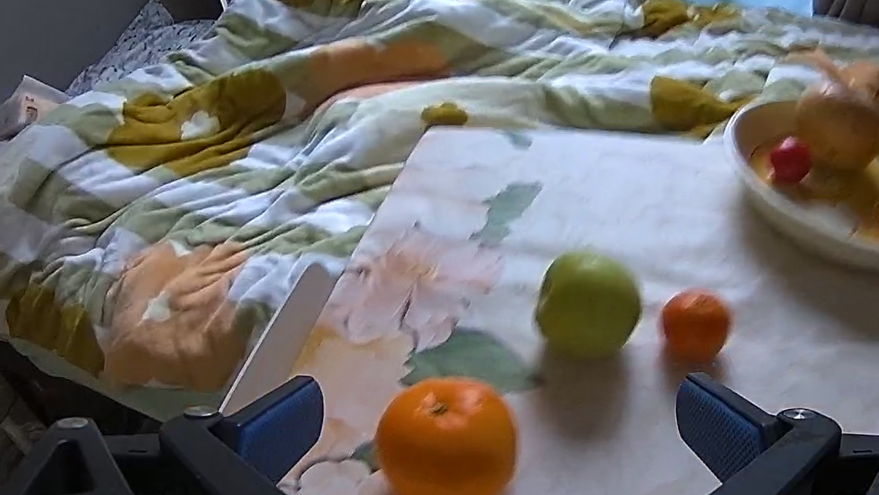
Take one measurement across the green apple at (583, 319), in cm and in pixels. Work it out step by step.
True size ≈ 4.9 cm
Edge pixels: (571, 358), (605, 256)
Size in the image = √((605 − 571)² + (358 − 256)²) = 108 px
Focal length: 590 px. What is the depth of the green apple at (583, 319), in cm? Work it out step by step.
Depth = focal length × true size ÷ size in the image = 590 × 4.9 ÷ 108 = 26.8 cm
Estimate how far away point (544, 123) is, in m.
0.800
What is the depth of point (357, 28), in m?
0.961
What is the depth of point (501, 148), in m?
0.437
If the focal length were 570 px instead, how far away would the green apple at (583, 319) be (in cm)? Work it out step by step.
Depth = focal length × true size ÷ size in the image = 570 × 4.9 ÷ 108 = 25.9 cm
